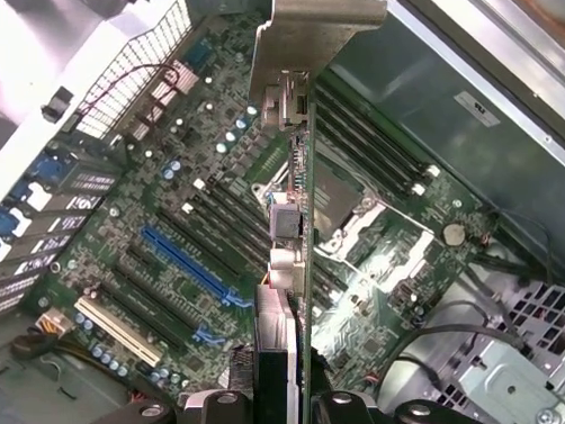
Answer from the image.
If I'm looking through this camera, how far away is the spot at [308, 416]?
114 mm
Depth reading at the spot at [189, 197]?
377 mm
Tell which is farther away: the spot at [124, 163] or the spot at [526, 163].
the spot at [124, 163]
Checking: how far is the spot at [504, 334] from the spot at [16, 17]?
477 mm
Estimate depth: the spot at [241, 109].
381 mm
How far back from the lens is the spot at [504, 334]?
335 mm
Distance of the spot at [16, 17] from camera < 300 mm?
no
